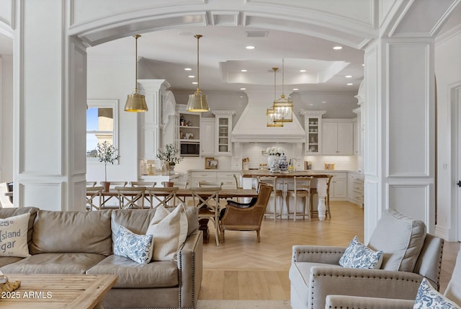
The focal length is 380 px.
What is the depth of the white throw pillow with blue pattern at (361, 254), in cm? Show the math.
Edge pixels: (345, 249), (379, 269)
True span ≈ 27.4 cm
Span in the image = sqrt((379 - 345)^2 + (269 - 249)^2) = 39 px
Distance from the camera = focal length * true span / span in the image = 380 * 27.4 / 39 = 267.0 cm
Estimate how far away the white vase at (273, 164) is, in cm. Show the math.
Edge pixels: (273, 154), (273, 172)
True span ≈ 38.2 cm
Span in the image = 172 - 154 = 18 px
Distance from the camera = focal length * true span / span in the image = 380 * 38.2 / 18 = 806.4 cm
